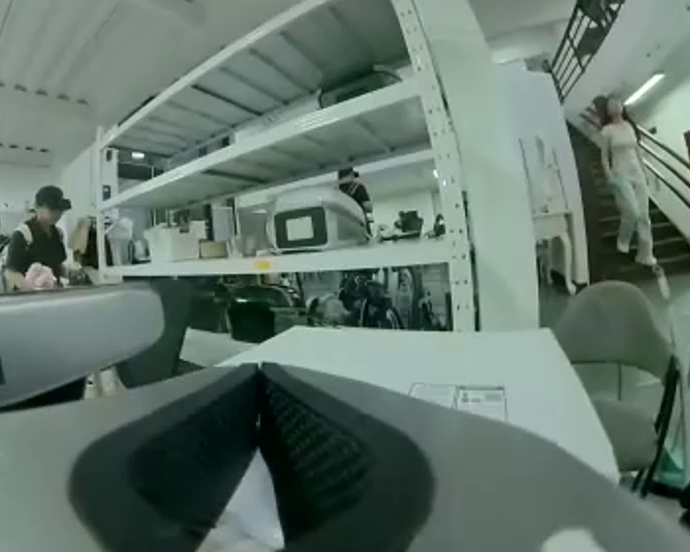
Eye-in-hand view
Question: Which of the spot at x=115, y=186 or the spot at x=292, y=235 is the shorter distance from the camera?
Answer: spot at x=292, y=235

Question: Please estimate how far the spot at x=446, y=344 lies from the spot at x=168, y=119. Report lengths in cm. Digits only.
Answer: 168.1

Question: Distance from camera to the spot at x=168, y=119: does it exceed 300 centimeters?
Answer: No.

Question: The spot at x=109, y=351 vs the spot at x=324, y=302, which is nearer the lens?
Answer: spot at x=109, y=351

